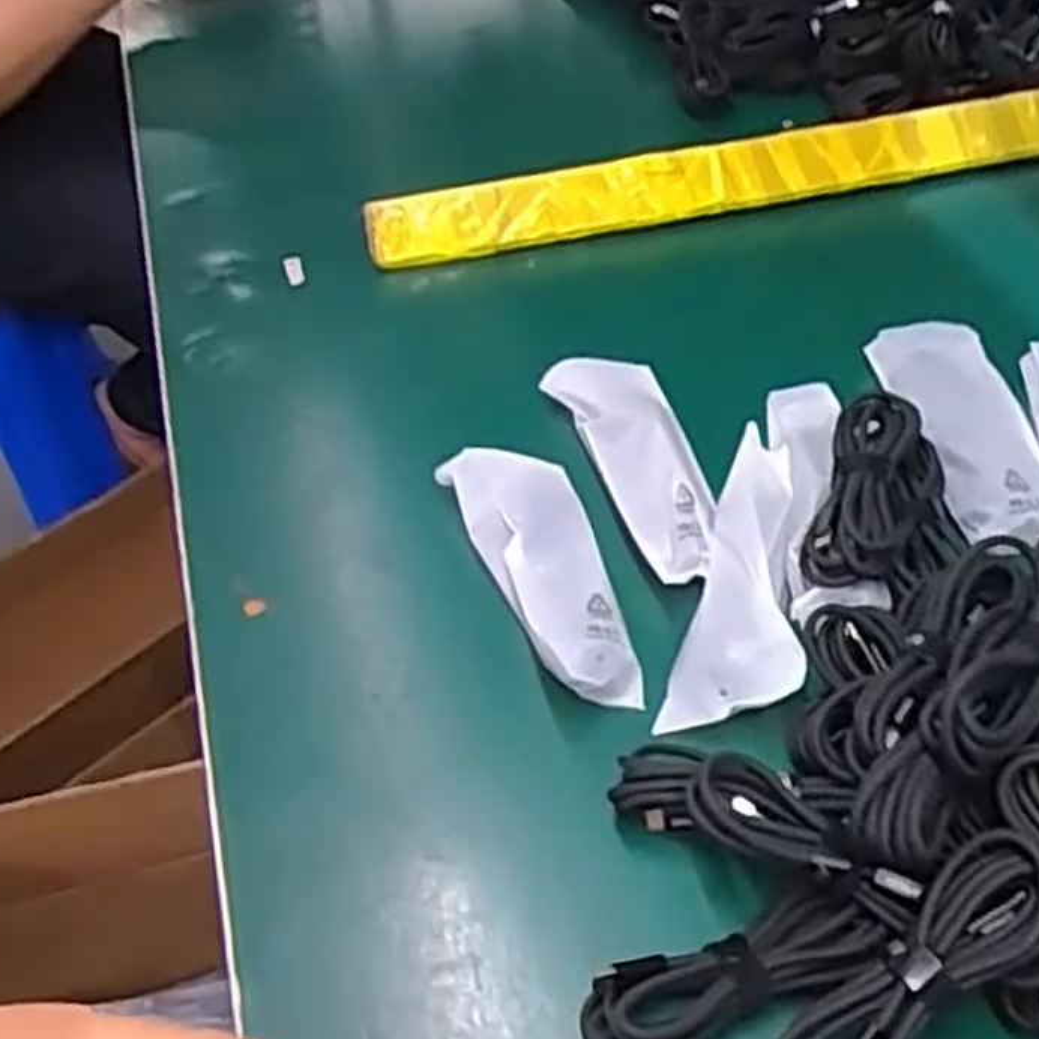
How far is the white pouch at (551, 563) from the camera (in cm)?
51.6
